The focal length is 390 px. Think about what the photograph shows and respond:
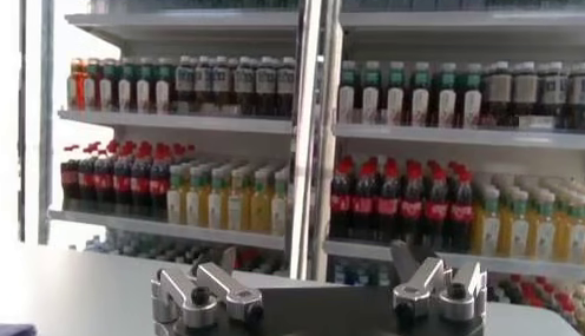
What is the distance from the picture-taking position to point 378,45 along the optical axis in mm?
1401

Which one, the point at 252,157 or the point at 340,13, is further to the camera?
the point at 252,157

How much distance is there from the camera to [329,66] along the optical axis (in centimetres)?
113.5

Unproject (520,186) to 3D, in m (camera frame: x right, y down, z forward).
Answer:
(0.684, 0.056, 1.143)

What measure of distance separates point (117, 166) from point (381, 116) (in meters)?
0.902

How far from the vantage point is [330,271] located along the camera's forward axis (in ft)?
4.300

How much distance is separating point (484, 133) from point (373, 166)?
0.330 meters

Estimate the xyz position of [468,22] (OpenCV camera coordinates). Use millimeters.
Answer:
(512, -421, 1112)

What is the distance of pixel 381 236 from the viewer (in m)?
1.166

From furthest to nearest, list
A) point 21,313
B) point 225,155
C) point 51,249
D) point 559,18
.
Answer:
point 225,155 → point 559,18 → point 51,249 → point 21,313

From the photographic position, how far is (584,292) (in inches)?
46.74

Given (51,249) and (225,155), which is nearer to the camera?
(51,249)

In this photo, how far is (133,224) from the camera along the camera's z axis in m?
1.326

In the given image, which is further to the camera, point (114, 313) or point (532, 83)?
point (532, 83)

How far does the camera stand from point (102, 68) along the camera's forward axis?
1.406 meters

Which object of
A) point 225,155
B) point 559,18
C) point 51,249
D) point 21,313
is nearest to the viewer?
point 21,313

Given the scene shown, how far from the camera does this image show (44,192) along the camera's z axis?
218.9cm

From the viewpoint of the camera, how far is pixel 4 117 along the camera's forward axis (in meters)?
2.362

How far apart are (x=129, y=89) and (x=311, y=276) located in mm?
887

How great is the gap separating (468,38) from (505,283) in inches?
31.71

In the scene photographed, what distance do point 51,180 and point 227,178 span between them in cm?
142.3

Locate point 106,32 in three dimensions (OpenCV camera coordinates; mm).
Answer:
(-739, -540, 1577)

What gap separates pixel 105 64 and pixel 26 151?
399mm
